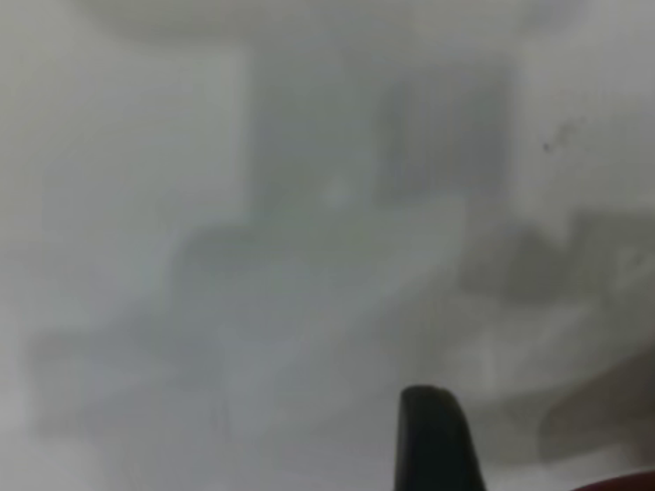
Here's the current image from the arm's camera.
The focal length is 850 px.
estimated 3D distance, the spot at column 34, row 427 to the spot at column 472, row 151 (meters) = 0.11
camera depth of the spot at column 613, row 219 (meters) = 0.18
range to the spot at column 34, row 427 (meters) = 0.18
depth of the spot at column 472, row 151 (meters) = 0.17
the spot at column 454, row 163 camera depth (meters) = 0.17
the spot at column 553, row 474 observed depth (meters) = 0.19
